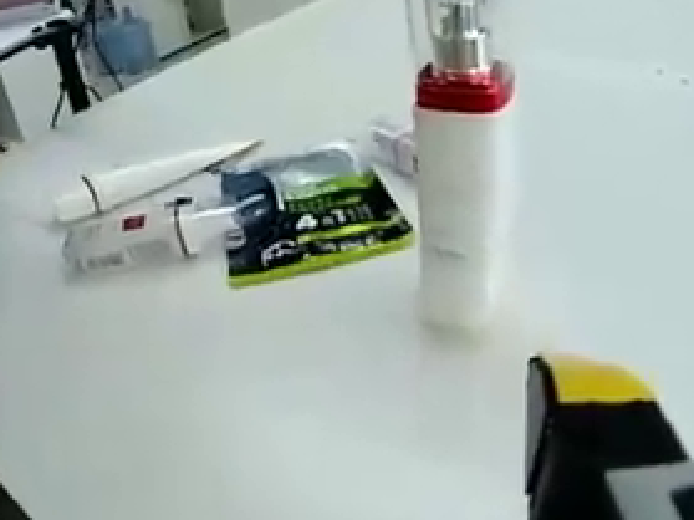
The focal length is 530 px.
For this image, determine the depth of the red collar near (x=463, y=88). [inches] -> About 7.2 in.
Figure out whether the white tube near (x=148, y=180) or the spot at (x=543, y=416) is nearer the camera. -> The spot at (x=543, y=416).
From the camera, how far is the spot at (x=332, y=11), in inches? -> About 35.5 in.
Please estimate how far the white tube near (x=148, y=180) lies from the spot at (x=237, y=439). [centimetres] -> About 25.7 cm.
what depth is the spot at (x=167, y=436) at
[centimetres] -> About 22.3 cm.
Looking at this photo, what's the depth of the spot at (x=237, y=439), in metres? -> About 0.222 m.
